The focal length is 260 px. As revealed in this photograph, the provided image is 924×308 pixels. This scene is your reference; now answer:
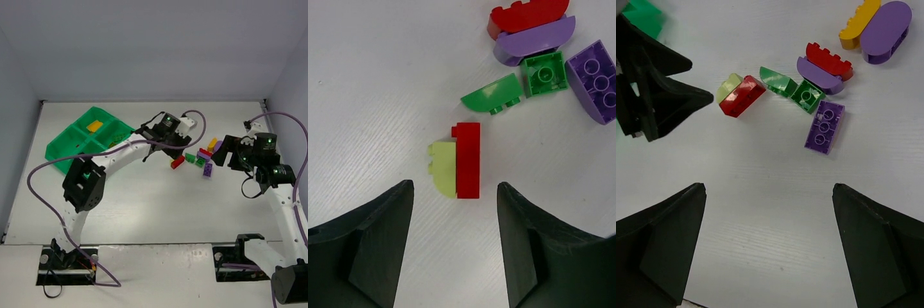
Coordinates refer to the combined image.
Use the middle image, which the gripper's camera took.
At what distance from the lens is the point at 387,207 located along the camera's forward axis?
0.101 meters

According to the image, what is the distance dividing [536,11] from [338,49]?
6.88 inches

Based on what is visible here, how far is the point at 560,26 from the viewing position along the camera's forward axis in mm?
197

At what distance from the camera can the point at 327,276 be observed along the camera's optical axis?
5.9 centimetres

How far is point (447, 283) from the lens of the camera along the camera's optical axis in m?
0.254

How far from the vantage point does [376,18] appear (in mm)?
228

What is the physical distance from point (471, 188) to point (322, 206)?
0.495ft

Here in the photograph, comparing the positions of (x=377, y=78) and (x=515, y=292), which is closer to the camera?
(x=515, y=292)

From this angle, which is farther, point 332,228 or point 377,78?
point 377,78

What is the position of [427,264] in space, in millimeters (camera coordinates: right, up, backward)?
(-34, -110, -252)

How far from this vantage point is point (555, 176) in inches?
9.49

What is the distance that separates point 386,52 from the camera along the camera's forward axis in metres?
0.231

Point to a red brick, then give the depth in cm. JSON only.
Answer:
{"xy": [467, 159], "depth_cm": 20.9}

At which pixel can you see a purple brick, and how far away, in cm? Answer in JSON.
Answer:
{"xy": [600, 81], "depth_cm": 21.6}

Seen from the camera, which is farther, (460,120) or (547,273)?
(460,120)

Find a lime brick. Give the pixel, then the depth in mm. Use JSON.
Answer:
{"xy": [444, 169], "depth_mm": 210}

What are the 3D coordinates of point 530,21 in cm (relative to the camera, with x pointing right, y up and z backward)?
(5.4, 10.3, -19.8)

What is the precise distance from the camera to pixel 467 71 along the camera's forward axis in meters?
0.232

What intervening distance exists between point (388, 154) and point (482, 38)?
136 millimetres

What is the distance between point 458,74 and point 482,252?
17.2 cm

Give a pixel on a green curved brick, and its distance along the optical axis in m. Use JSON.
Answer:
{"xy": [493, 100], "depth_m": 0.204}

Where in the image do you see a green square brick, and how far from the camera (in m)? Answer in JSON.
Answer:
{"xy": [546, 73], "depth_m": 0.216}
